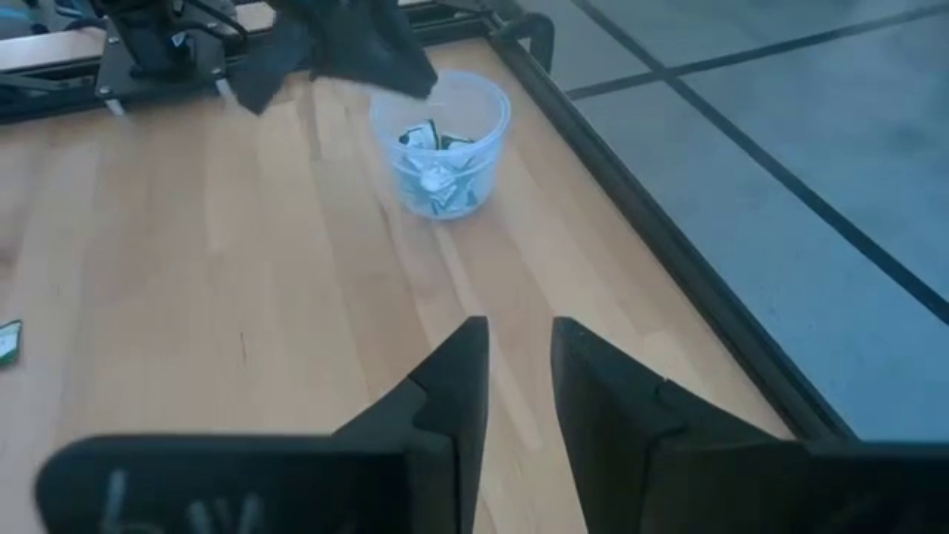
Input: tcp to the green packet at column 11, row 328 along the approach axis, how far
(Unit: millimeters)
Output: 205 millimeters
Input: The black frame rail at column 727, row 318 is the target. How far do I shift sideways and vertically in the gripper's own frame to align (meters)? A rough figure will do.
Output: 0.17 meters right / 0.10 meters down
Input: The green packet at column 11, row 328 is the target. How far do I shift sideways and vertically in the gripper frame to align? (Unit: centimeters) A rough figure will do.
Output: 34 centimeters left / 11 centimeters down
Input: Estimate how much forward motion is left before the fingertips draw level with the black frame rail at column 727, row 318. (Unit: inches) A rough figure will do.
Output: 8 inches
